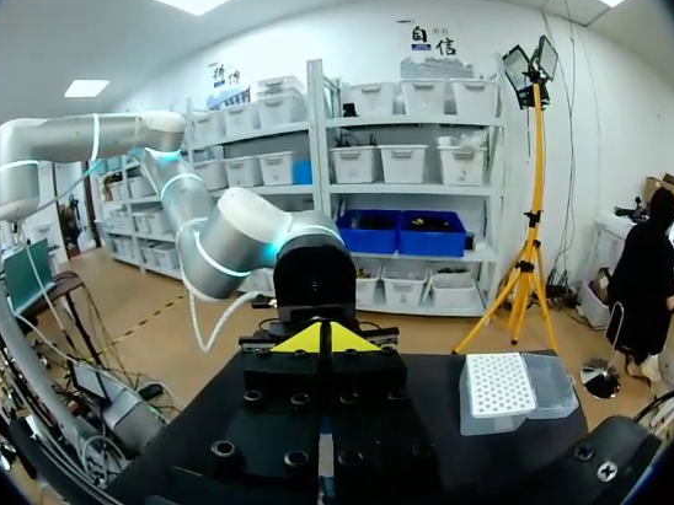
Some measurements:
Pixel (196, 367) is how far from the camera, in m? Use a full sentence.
The estimated depth of pixel (196, 367) from the camera is 1.35 m.
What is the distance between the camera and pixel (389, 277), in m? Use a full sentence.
Along the camera's viewing axis, pixel (389, 277) is 1.82 m out.
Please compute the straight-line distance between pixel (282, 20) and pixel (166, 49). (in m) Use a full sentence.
The distance of pixel (282, 20) from pixel (166, 49) is about 1.39 m.
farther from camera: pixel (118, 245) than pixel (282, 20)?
Yes
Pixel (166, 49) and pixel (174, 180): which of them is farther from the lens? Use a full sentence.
Between pixel (174, 180) and pixel (166, 49), the one that lies farther from the camera is pixel (166, 49).
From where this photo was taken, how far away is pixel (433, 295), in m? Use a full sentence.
Pixel (433, 295) has a depth from the camera of 1.68 m.
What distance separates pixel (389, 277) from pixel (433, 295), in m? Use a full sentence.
Going straight from pixel (389, 277) to pixel (433, 295) covers 0.34 m.
